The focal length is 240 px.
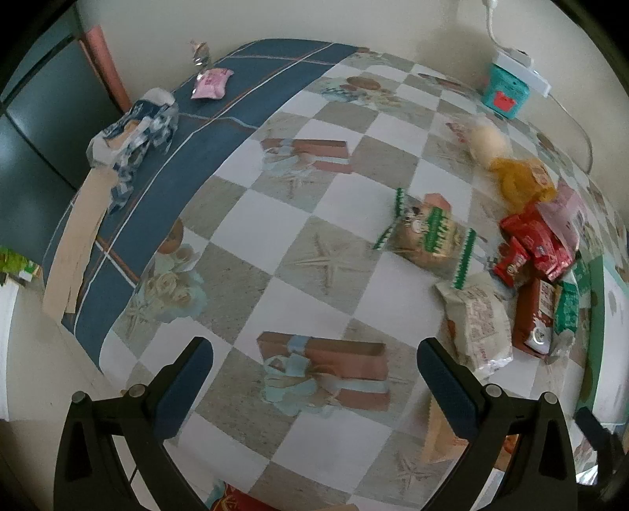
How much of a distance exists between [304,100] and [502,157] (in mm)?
251

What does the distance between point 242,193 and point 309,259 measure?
91 mm

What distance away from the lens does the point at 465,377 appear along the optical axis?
6.8 cm

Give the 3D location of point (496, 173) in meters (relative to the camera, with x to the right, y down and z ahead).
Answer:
(0.206, -0.109, 0.198)

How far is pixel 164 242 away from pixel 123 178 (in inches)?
4.55

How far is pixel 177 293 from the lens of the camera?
17.8 cm

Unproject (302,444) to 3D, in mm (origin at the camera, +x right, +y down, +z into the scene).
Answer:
(-7, 121, 137)

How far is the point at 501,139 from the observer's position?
18.9 cm

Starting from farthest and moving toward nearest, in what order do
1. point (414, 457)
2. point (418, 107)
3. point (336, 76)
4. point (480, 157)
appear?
point (336, 76)
point (418, 107)
point (480, 157)
point (414, 457)

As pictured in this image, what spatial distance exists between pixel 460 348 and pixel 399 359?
4.8 cm

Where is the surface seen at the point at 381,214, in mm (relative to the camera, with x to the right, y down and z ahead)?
(58, -47, 197)

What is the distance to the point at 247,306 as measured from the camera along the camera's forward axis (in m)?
0.173

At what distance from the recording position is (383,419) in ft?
0.464

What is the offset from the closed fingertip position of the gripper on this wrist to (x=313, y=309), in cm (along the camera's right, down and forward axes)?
(0.0, -0.6, 4.1)

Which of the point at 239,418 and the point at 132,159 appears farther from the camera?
the point at 132,159

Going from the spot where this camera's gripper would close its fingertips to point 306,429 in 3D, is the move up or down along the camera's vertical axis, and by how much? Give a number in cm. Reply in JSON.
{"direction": "down", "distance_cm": 7.5}

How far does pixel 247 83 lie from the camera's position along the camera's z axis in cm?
28.9

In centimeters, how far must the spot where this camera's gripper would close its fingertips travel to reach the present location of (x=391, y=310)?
7.0

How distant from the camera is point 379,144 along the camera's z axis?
0.227 metres

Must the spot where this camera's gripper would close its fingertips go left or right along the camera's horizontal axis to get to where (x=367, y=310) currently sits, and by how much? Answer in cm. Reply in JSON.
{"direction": "right", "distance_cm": 3.9}

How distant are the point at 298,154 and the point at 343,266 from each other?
126 mm

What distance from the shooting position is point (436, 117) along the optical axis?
24.9cm

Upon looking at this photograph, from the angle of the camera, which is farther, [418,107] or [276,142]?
[418,107]

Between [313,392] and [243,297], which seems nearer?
[313,392]

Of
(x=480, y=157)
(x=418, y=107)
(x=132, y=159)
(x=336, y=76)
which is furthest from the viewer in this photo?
(x=336, y=76)

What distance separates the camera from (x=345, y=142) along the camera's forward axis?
0.748ft

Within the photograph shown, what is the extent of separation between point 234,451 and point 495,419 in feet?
0.550
